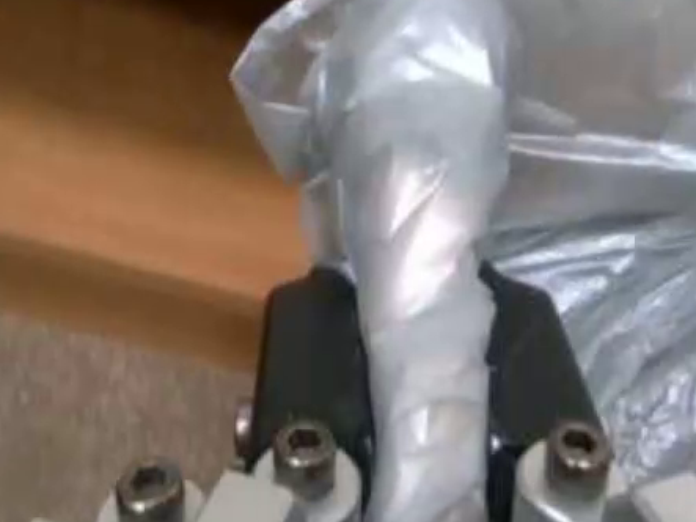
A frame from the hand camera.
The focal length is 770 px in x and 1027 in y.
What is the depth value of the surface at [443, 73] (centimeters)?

About 12.8 centimeters.

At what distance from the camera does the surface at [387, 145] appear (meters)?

About 0.124 meters.

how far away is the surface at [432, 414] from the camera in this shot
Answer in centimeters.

About 10.7 centimeters.

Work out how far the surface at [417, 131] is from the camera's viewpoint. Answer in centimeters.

About 12.4 centimeters.

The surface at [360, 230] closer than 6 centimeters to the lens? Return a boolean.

False

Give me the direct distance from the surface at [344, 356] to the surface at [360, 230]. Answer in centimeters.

About 1.7 centimeters.

